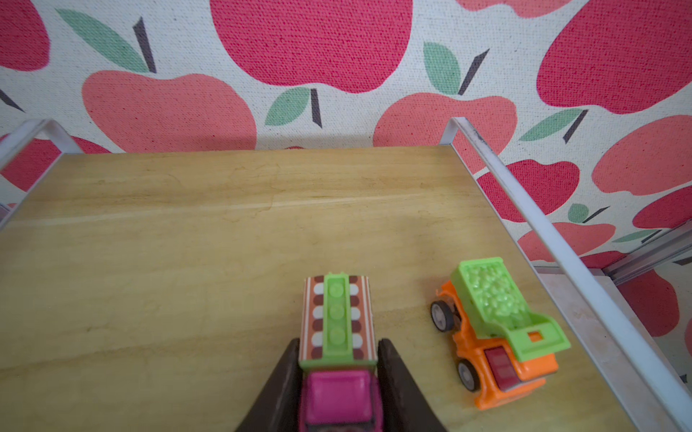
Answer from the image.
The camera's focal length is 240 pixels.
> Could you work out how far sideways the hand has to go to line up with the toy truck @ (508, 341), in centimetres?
6 cm right
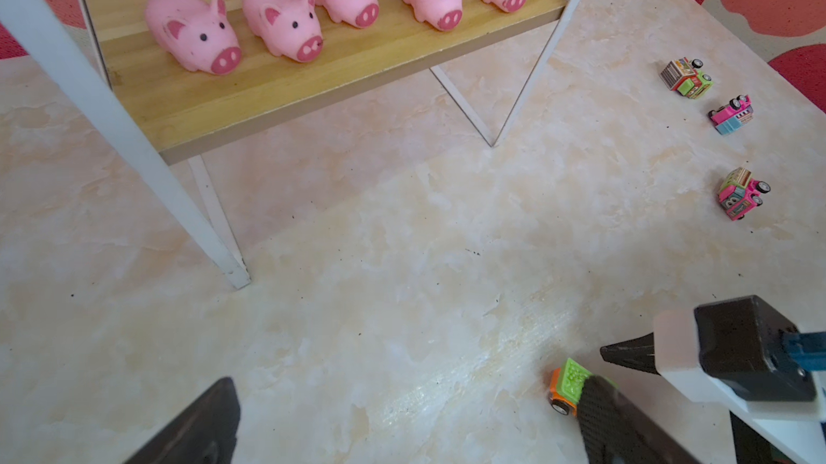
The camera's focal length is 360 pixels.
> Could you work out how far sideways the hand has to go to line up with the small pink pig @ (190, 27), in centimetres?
10 cm left
